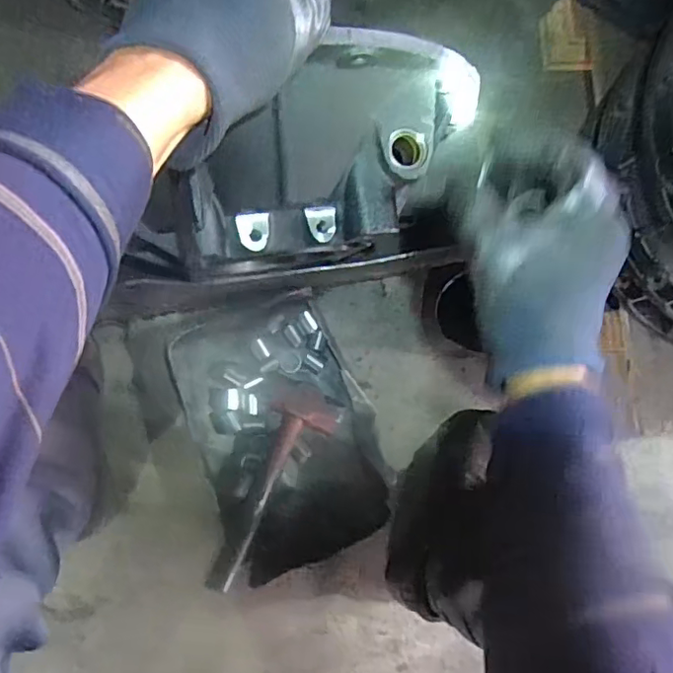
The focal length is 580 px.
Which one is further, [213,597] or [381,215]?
[213,597]

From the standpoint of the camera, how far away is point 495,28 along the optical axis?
797 mm

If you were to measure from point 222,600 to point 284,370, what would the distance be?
0.952 feet

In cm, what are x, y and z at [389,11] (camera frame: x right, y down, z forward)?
(7.0, -43.1, 76.5)

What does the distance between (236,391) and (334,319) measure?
15.2 centimetres

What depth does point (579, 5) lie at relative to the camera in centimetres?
73.5

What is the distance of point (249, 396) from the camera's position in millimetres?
703

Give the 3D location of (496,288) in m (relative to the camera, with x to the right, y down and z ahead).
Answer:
(0.086, -0.026, 0.311)

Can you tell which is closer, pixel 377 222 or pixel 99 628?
pixel 377 222

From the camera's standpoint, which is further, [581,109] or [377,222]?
[581,109]

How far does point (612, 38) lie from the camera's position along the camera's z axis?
72.0cm

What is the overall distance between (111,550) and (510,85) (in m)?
0.815

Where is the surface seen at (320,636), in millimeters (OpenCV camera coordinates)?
(-20, 366, 703)

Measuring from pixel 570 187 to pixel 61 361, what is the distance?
0.260 m

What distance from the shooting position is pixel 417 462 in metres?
0.743

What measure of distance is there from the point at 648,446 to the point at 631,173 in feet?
1.310

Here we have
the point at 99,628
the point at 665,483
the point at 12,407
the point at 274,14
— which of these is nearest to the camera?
the point at 12,407

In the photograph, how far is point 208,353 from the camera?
713 millimetres

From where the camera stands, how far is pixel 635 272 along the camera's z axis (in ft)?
2.059

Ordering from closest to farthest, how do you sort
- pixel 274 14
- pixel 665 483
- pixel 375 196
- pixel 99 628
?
pixel 274 14 → pixel 375 196 → pixel 99 628 → pixel 665 483

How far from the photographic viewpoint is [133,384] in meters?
0.704

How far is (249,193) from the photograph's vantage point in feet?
1.335

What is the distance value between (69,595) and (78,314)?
591 mm
